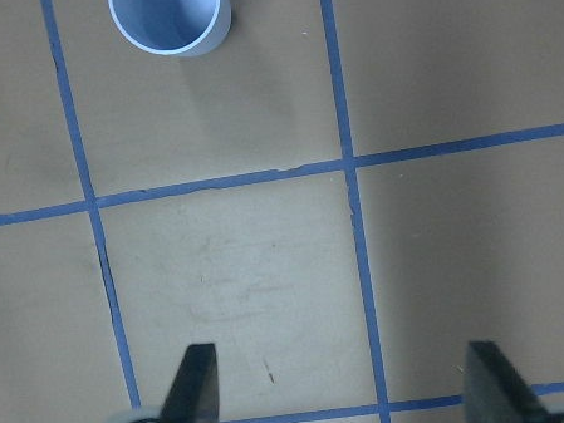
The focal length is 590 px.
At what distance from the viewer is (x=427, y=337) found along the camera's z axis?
538 mm

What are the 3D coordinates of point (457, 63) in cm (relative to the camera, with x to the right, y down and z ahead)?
(14.8, -12.5, 49.3)

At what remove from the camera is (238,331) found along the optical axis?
55.6 centimetres

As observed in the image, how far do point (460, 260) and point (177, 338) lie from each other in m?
0.274

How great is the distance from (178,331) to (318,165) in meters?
0.208

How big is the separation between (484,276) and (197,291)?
0.263m

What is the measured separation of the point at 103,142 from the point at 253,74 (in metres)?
0.149

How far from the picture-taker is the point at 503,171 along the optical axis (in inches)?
19.88

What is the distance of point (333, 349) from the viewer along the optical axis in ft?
1.803

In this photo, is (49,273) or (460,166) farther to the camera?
(49,273)

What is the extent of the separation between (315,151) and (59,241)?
10.04 inches

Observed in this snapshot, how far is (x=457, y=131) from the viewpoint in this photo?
0.503 metres

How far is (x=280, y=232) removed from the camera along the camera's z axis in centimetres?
53.5

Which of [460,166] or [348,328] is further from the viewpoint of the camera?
[348,328]

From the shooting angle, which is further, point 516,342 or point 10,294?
point 10,294

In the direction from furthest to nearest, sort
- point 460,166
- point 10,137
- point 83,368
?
point 83,368 > point 10,137 > point 460,166

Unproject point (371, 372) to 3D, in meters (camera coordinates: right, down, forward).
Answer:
(0.084, 0.152, 0.550)

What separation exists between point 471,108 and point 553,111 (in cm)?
6.8

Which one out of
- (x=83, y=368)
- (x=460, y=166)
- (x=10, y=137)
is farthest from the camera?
(x=83, y=368)

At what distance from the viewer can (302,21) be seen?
1.641ft

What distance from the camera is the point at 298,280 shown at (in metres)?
0.541

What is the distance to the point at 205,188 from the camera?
1.754 ft

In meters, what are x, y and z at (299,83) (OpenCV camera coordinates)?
(0.015, -0.111, 0.510)
